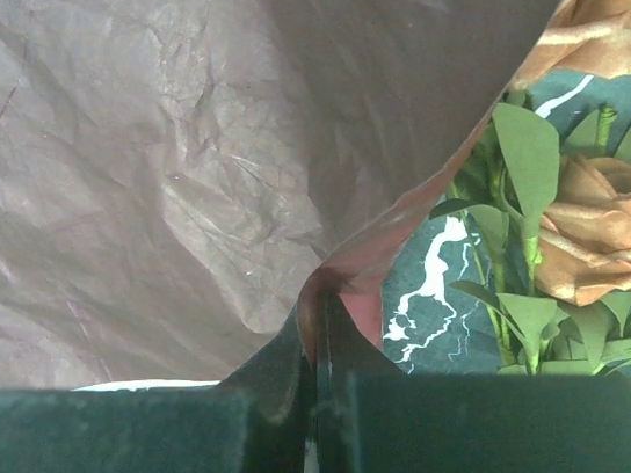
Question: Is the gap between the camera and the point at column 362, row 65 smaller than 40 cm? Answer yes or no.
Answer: Yes.

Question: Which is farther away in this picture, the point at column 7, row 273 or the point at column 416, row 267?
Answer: The point at column 7, row 273.

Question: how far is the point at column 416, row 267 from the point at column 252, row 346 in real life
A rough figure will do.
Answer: 8 cm.

